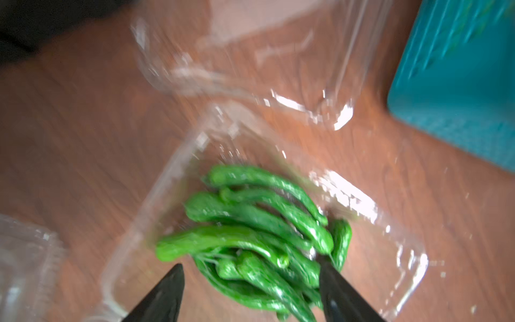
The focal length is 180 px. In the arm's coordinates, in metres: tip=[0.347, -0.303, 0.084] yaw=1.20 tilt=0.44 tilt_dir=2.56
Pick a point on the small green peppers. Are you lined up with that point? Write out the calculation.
Small green peppers: pixel (250, 223)
Spot straight below the gripper: (250, 235)
Error right in the image ≈ 0.001 m
Error up in the image ≈ 0.007 m
Image right, in the arm's axes = (cos(yaw), sin(yaw)) = (cos(1.20), sin(1.20)) = (0.362, 0.932)
Image up, in the arm's axes = (-sin(yaw), cos(yaw)) = (-0.932, 0.362)
Move = error right · image right + error up · image up = 0.001 · (0.362, 0.932) + 0.007 · (-0.932, 0.362) = (-0.006, 0.003) m
New position = tip + move = (0.347, -0.303) + (-0.006, 0.003) = (0.341, -0.300) m
Distance to move = √((-0.006)² + 0.003²) = 0.007 m
Lined up (within 0.02 m)? 0.007 < 0.02, so yes
